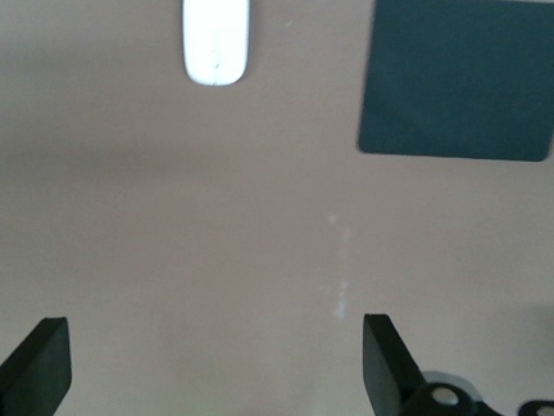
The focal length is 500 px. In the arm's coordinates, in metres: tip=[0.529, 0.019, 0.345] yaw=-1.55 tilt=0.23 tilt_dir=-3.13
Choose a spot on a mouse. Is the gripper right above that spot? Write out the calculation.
Mouse: at (217, 22)
Spot straight below the gripper: (239, 87)
Offset right in the picture ≈ -0.019 m
Offset up in the picture ≈ 0.065 m
Picture right, in the arm's axes = (cos(yaw), sin(yaw)) = (cos(-1.55), sin(-1.55)) = (0.021, -1.000)
Picture up, in the arm's axes = (-sin(yaw), cos(yaw)) = (1.000, 0.021)
Move = offset right · picture right + offset up · picture up = -0.019 · (0.021, -1.000) + 0.065 · (1.000, 0.021) = (0.065, 0.020) m
Goal = tip + move = (0.529, 0.019) + (0.065, 0.020) = (0.594, 0.039) m
Distance to move = √(0.065² + 0.020²) = 0.068 m
Lined up (within 0.02 m)? 0.068 ≥ 0.02, so no
